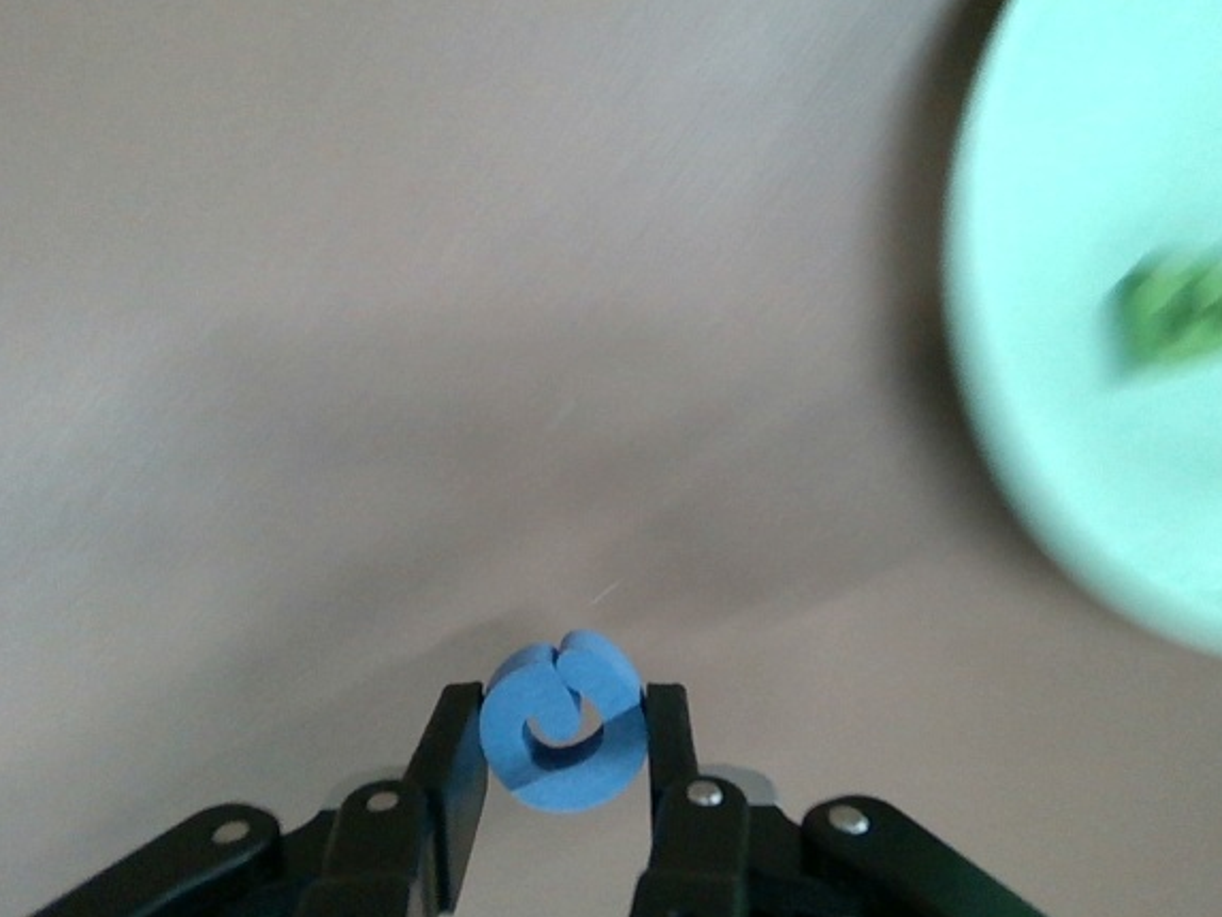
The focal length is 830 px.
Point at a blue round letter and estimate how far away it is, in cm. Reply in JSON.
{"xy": [561, 721], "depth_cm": 14.8}
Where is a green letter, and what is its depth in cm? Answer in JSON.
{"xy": [1195, 308], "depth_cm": 18.7}
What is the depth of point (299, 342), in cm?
18.5
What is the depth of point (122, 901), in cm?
9.5
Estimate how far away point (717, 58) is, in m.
0.178
